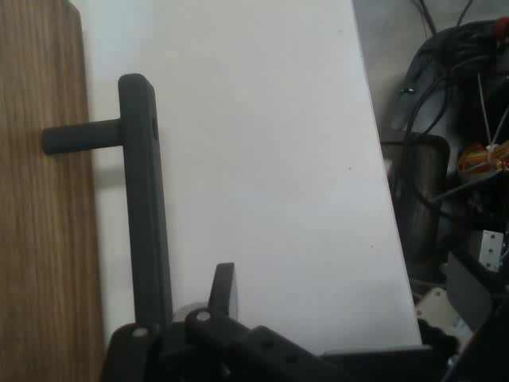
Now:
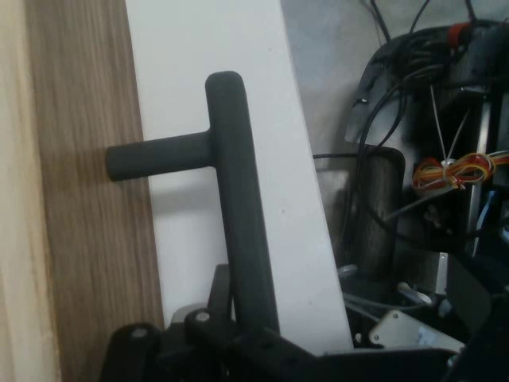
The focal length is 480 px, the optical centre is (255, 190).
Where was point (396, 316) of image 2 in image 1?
[438, 293]
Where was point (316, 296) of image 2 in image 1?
[378, 240]
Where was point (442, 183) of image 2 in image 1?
[487, 166]
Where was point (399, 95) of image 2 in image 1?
[445, 85]
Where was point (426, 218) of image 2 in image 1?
[470, 203]
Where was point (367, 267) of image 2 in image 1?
[410, 248]
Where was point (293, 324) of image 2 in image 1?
[358, 263]
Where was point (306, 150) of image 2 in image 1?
[371, 118]
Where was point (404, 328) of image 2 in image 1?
[444, 306]
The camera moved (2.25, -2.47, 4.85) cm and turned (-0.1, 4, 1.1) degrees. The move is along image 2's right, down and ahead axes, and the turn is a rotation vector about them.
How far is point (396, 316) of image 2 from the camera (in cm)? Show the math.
Same point in image 1: (438, 293)
Lens distortion: small
With the camera's turn undone = (438, 293) rotated by (0.1, -4, -1.1) degrees = (402, 287)
Disparity in y = 287 - 316 = -29 px
Pixels from centre = 287 - 190 = 97 px
Depth = (focal length × move down - pixels from centre × move ahead) / disparity = (480 × (-2.47) - 97 × 4.85) / (-29) = (-1185.6 - 470.45) / (-29) = -1656.05 / (-29) = 57.1 cm
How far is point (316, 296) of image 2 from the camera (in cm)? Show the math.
Same point in image 1: (378, 240)
Lens distortion: small
With the camera's turn undone = (378, 240) rotated by (0.1, -4, -1.1) degrees = (344, 236)
Disparity in y = 236 - 296 = -60 px
Pixels from centre = 236 - 190 = 46 px
Depth = (focal length × move down - pixels from centre × move ahead) / disparity = (480 × (-2.47) - 46 × 4.85) / (-60) = (-1185.6 - 223.1) / (-60) = -1408.7 / (-60) = 23.5 cm
